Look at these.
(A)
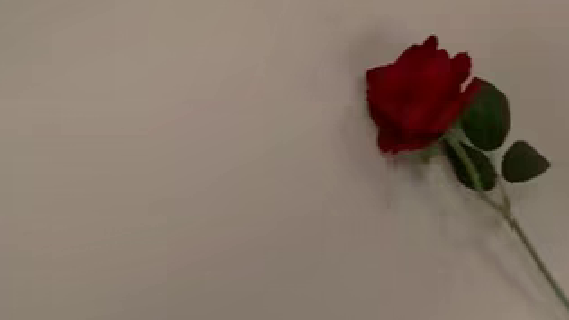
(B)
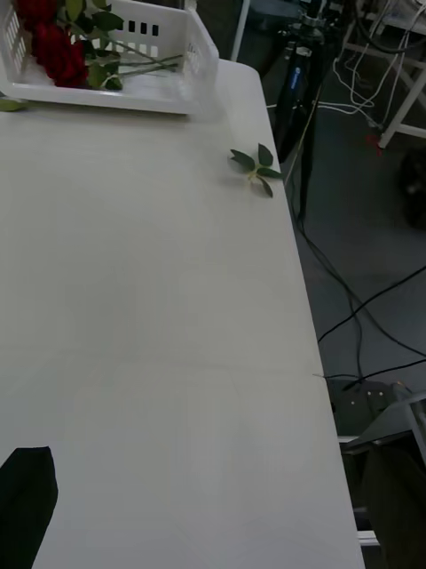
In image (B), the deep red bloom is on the left.
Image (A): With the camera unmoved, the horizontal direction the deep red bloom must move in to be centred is left.
